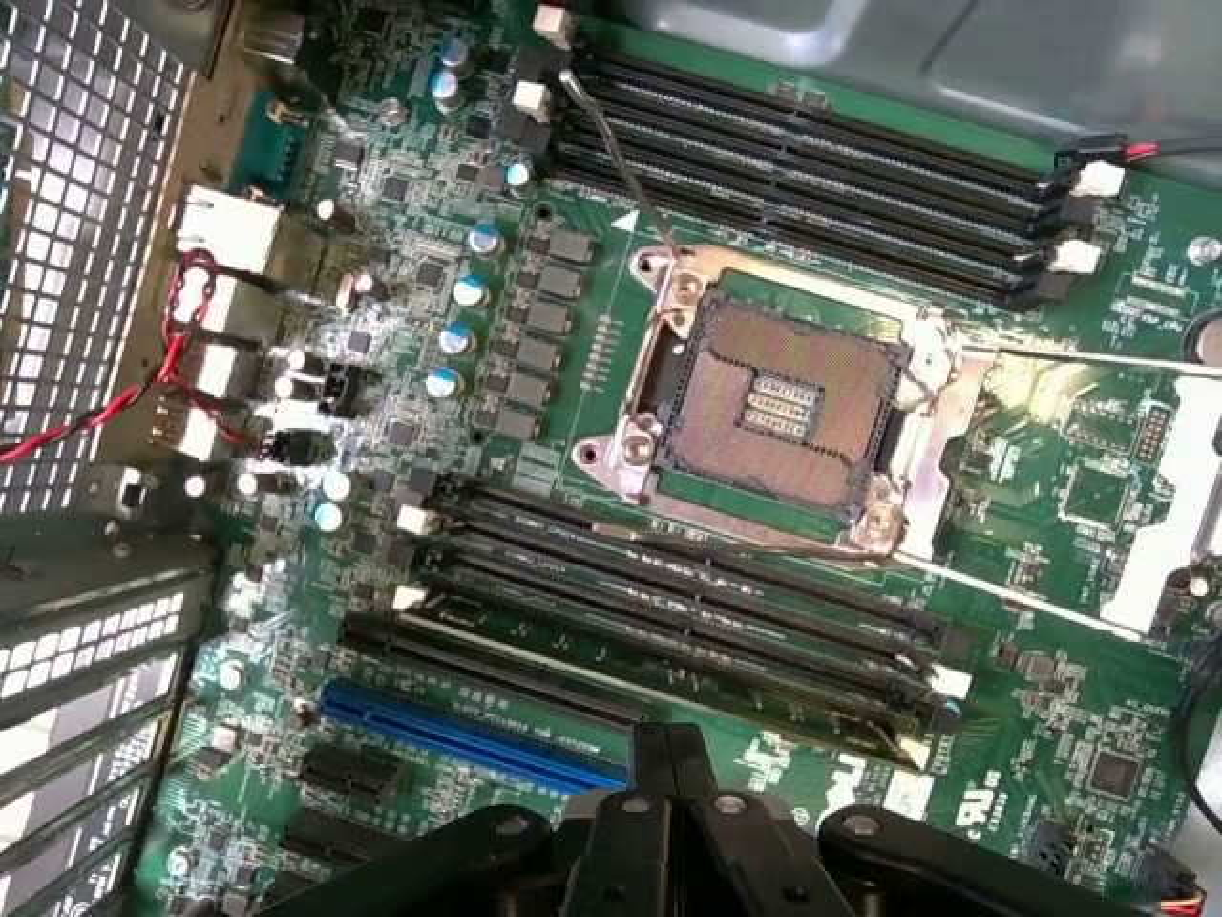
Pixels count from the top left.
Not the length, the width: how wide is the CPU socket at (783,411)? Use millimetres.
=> My estimate is 57 millimetres.
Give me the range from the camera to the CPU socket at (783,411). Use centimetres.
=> I'd estimate 21.2 centimetres.
